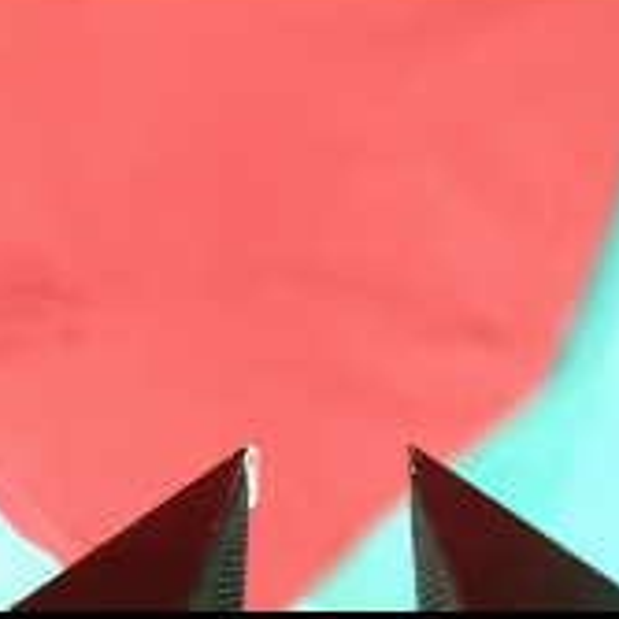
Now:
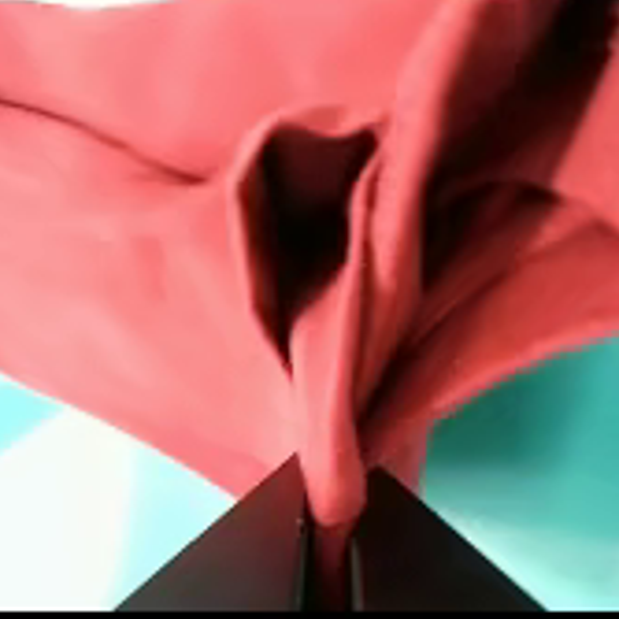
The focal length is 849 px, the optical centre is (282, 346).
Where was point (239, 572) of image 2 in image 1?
on the gripper
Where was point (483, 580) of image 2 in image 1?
on the gripper
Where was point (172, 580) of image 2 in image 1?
on the gripper
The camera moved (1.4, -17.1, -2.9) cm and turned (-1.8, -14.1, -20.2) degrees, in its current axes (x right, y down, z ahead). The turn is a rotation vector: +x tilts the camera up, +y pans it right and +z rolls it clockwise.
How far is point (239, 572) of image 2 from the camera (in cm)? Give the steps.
In image 1: it moves with the camera, so can't triangulate
Depth by eye ≈ 11.2 cm
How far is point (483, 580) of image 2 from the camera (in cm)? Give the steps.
In image 1: it moves with the camera, so can't triangulate
Depth by eye ≈ 11.0 cm
